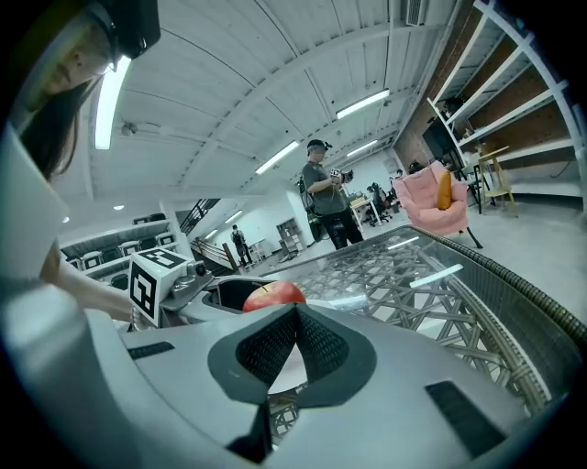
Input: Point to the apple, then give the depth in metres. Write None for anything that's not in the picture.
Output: (273, 295), 0.15 metres
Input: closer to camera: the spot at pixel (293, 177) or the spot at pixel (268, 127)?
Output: the spot at pixel (268, 127)
